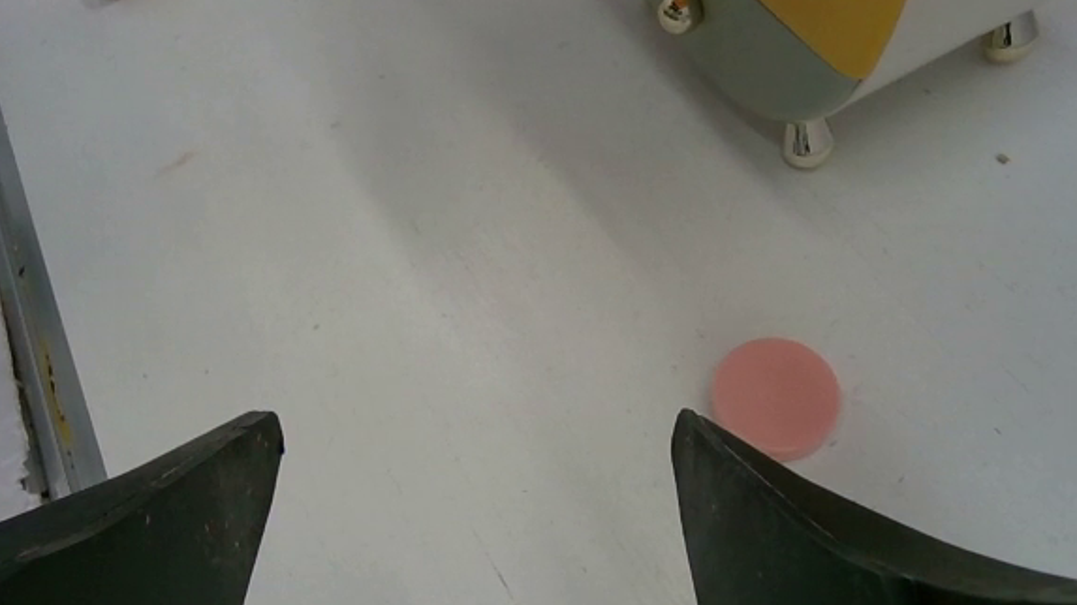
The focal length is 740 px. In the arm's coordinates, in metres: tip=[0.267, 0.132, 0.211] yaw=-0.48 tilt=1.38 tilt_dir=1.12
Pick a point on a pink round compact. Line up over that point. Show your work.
Pink round compact: at (775, 395)
Going straight down, the gripper lands at: (562, 597)
Error right in the image ≈ 0.098 m
Error up in the image ≈ 0.079 m
Image right, in the arm's axes = (cos(yaw), sin(yaw)) = (cos(-0.48), sin(-0.48)) = (0.887, -0.462)
Image up, in the arm's axes = (-sin(yaw), cos(yaw)) = (0.462, 0.887)
Move = error right × image right + error up × image up = 0.098 × (0.887, -0.462) + 0.079 × (0.462, 0.887) = (0.123, 0.025) m
Target = tip + move = (0.267, 0.132) + (0.123, 0.025) = (0.390, 0.157) m
Length of the move = √(0.123² + 0.025²) = 0.126 m
Lined up to begin with (within 0.02 m)? 0.126 ≥ 0.02, so no
